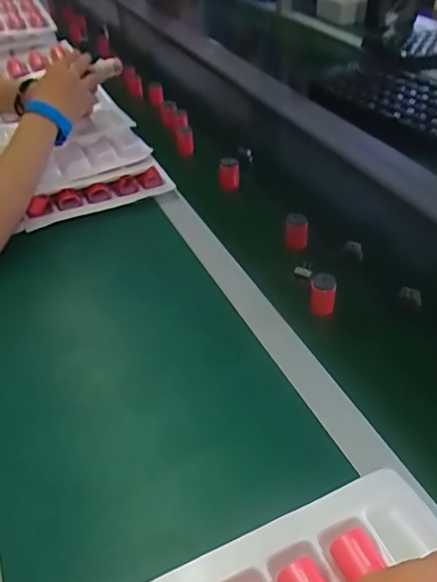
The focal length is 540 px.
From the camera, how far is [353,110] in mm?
1082

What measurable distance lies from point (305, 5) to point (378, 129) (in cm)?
95.6

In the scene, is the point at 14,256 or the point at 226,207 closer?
the point at 14,256

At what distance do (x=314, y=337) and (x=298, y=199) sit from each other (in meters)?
0.326

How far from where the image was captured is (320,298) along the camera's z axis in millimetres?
626

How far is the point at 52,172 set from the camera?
770 millimetres

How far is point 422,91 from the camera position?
1.108m

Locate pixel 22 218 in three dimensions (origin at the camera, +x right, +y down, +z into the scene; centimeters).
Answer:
(-28.1, -10.3, 80.3)

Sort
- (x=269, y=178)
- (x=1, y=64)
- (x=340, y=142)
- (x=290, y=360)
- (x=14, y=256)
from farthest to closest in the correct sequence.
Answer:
(x=1, y=64), (x=269, y=178), (x=340, y=142), (x=14, y=256), (x=290, y=360)

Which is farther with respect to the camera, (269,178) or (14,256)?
(269,178)

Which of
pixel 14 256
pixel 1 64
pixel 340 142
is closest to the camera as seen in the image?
pixel 14 256

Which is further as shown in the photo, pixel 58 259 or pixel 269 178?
pixel 269 178

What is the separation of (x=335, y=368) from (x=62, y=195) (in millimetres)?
463

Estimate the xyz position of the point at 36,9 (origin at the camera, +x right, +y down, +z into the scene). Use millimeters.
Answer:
(-420, -651, 1330)

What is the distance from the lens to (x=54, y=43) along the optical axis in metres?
1.150

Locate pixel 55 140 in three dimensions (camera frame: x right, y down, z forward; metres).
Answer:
(-0.224, -0.206, 0.777)

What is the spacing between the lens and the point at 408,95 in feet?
3.611

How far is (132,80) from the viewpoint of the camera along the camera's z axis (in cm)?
120.3

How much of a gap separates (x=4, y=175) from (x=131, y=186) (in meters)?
0.175

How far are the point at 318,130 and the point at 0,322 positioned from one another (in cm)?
59.2

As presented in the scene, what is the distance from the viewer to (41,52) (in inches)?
43.64

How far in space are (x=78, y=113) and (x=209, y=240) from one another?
0.276m

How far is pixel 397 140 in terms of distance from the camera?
102.3 centimetres
